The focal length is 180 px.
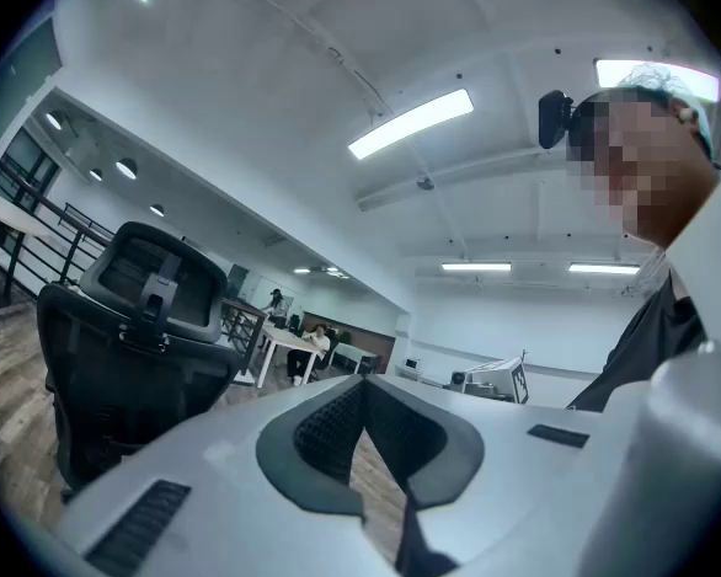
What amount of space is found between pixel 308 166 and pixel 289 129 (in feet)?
2.328

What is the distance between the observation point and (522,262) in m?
3.200

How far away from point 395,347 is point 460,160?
466.0 cm

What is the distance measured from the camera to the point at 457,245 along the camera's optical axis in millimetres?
3770

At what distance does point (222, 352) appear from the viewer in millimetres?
441

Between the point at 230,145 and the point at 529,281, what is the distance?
621.5 centimetres

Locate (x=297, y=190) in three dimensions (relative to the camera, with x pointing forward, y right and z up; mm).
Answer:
(2762, -1049, 1634)

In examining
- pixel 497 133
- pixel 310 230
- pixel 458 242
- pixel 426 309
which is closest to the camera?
pixel 497 133

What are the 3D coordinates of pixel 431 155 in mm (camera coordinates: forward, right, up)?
(2228, 1023, 1905)

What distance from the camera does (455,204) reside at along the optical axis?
2835 millimetres

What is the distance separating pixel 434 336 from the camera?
4612 millimetres

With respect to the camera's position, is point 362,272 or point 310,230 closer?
point 310,230

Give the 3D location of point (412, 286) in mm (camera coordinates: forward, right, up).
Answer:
(5321, 1531, 69)

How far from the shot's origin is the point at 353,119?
2.061 meters

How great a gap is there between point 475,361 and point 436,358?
963 mm

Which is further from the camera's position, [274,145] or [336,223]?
[336,223]

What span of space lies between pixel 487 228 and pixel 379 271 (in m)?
2.421

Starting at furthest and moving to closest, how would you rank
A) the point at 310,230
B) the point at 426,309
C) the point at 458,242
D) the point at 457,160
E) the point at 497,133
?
1. the point at 426,309
2. the point at 458,242
3. the point at 310,230
4. the point at 457,160
5. the point at 497,133

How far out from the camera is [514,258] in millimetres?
3218

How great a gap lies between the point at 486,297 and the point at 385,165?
12.513ft

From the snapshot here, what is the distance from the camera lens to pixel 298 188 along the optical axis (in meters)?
2.778

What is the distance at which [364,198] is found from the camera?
331.1 centimetres
